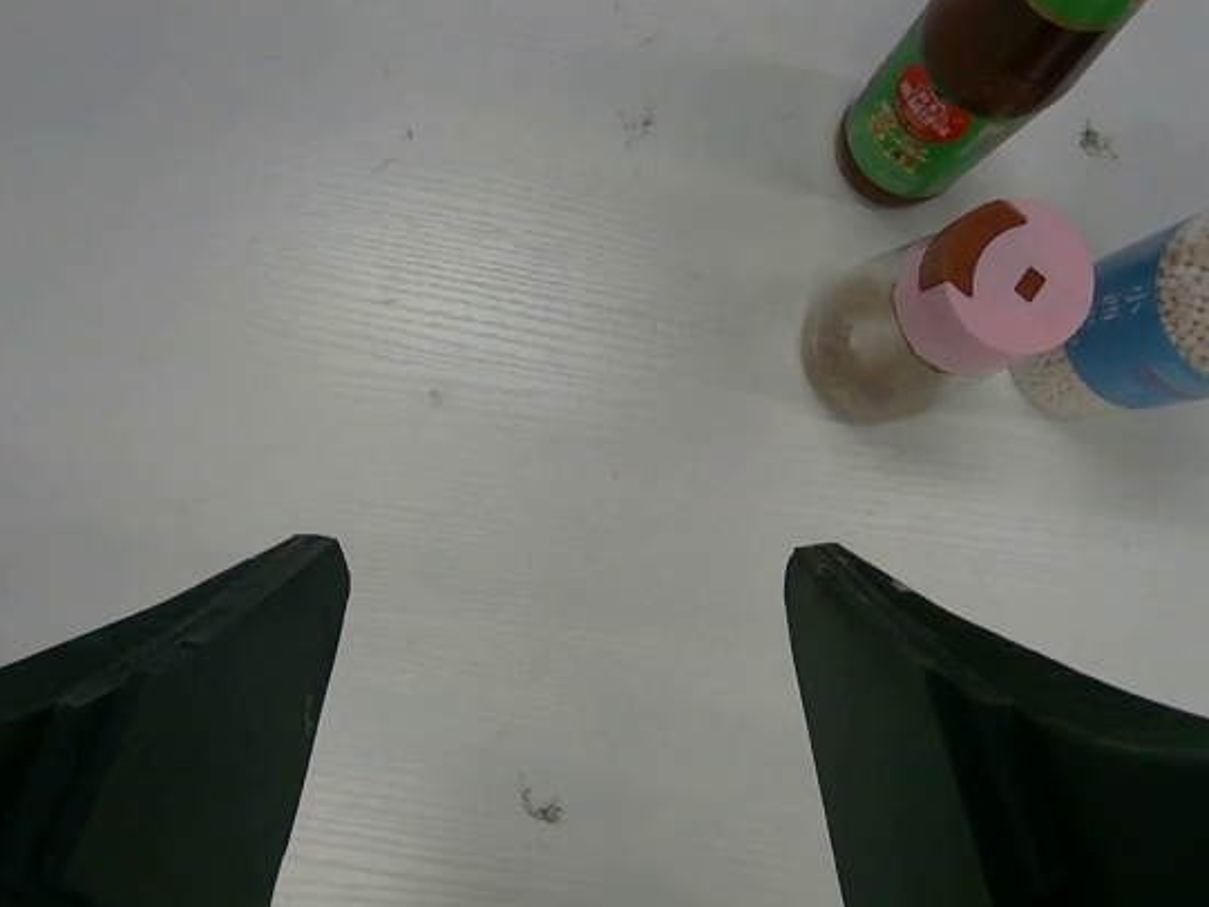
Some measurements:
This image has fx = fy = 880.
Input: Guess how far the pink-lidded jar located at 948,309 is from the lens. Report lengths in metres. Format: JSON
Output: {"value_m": 0.246}
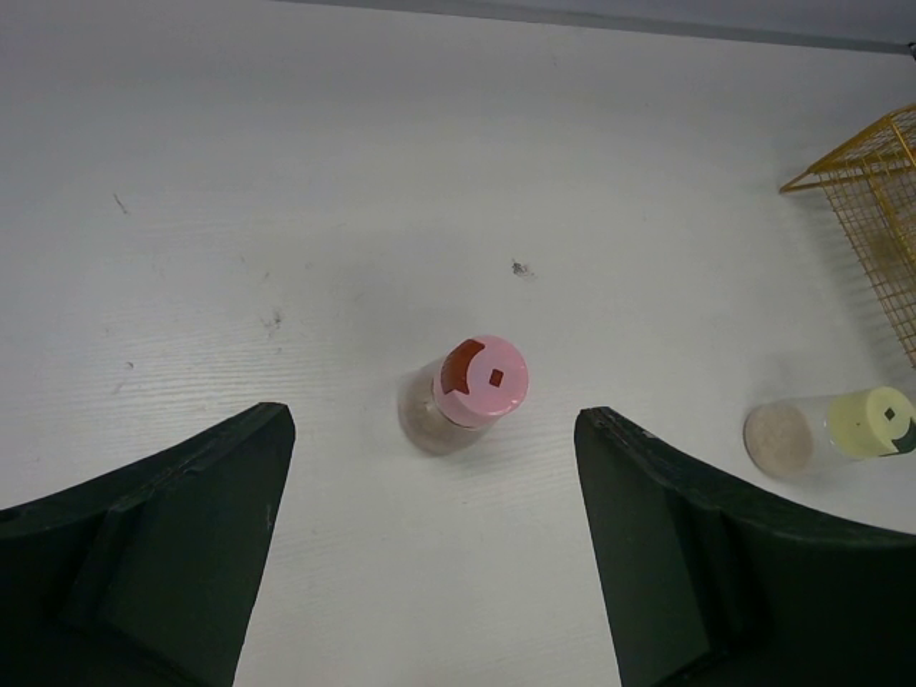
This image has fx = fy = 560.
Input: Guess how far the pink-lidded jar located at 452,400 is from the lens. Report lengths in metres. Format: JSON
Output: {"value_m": 0.299}
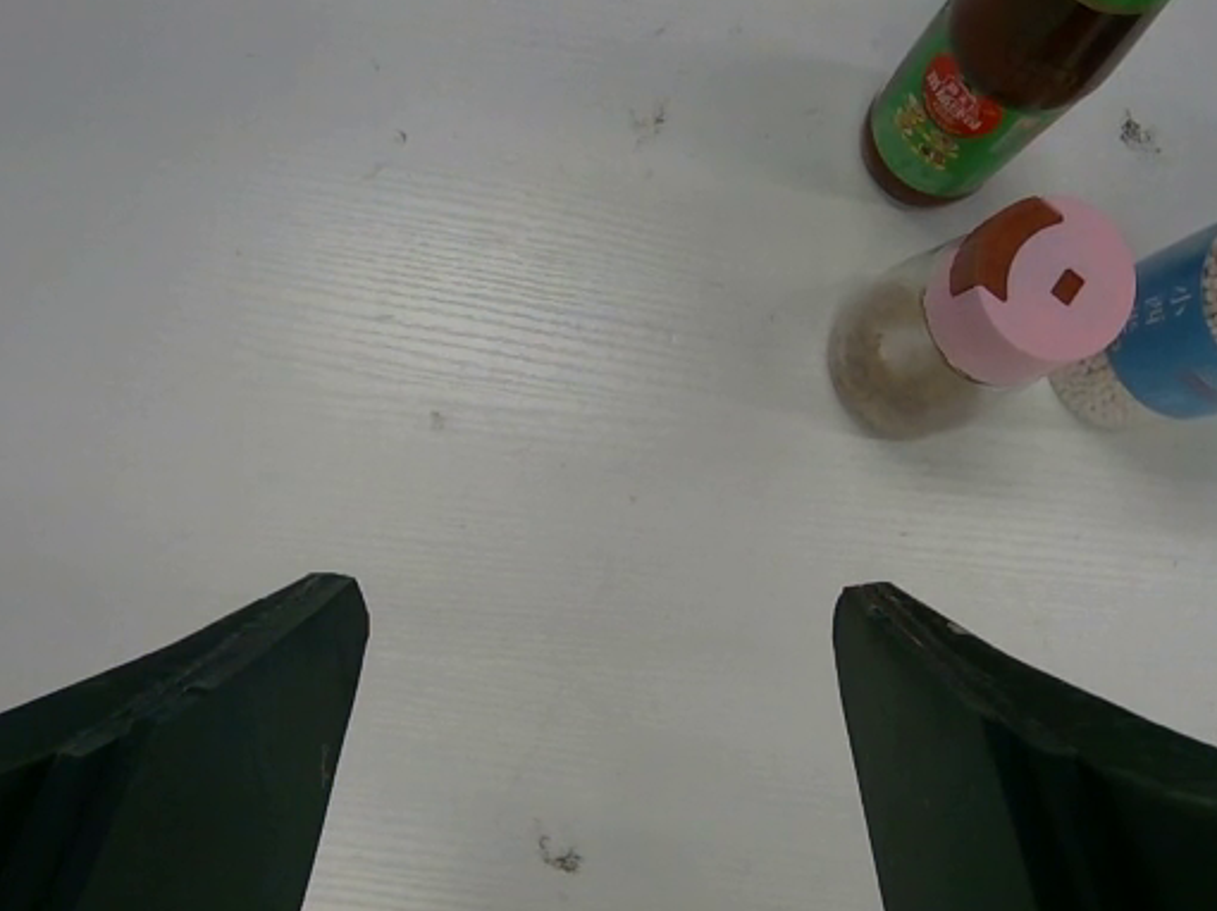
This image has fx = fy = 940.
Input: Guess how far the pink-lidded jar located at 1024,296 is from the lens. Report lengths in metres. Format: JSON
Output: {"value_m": 0.246}
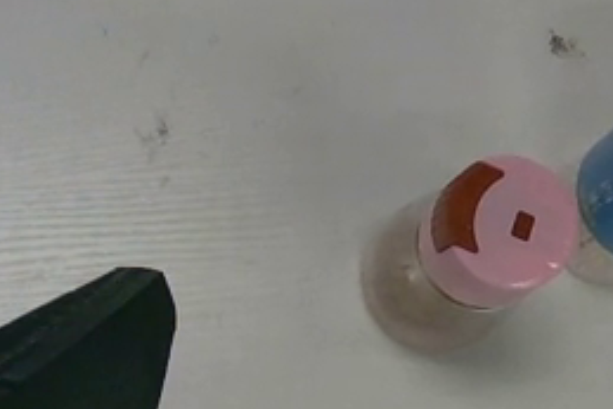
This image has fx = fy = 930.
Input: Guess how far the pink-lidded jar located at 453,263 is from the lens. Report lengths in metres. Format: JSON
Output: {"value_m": 0.299}
